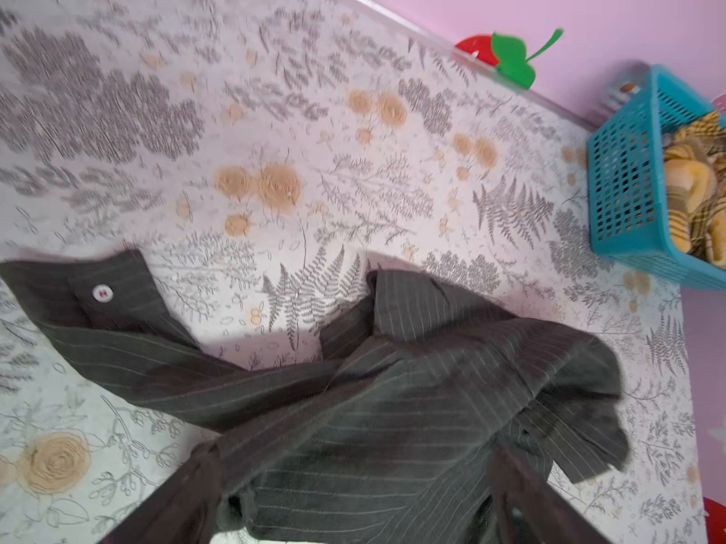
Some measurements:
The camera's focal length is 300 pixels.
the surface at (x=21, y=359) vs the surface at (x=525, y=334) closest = surface at (x=21, y=359)
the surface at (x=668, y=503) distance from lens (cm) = 45.9
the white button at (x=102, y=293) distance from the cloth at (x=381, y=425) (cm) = 24.0
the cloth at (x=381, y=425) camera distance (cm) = 25.0
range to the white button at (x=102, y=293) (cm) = 22.7
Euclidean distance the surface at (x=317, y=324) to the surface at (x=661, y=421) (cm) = 58.4
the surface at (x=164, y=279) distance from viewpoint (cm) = 25.2
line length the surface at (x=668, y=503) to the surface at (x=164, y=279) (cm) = 74.3
